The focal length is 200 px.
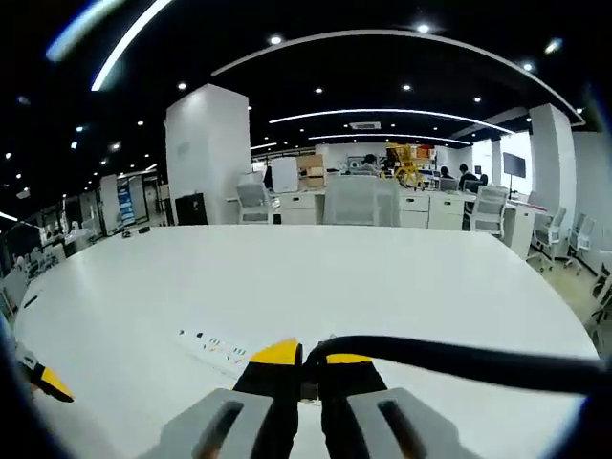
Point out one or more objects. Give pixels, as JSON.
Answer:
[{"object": "data cable", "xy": [459, 360]}]

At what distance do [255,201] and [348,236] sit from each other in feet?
6.277

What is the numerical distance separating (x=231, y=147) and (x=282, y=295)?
297.8 cm

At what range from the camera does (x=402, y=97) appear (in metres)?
3.164

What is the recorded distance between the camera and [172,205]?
8.670 feet

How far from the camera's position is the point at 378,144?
4544mm

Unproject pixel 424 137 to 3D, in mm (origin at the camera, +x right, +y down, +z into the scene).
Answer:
(3324, -3069, 4554)

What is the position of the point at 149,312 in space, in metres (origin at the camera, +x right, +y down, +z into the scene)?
(-0.293, 0.127, 0.271)

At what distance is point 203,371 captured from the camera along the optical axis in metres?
0.175

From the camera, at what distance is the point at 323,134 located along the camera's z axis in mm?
4581

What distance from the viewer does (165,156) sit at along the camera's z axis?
2554 millimetres

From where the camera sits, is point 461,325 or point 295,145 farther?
point 295,145

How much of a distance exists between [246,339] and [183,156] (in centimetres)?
305.3

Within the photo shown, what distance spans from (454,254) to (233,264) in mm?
553

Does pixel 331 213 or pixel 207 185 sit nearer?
pixel 331 213

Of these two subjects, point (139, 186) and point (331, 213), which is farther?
point (139, 186)

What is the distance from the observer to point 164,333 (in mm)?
227

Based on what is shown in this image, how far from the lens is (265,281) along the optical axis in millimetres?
378
